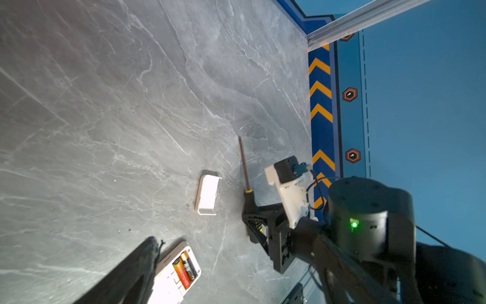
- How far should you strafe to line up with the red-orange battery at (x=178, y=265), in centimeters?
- left: 7.4cm
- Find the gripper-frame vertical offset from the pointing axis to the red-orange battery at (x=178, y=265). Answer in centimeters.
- down: 13.5cm
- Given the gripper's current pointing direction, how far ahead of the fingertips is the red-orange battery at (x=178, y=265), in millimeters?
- around 72mm
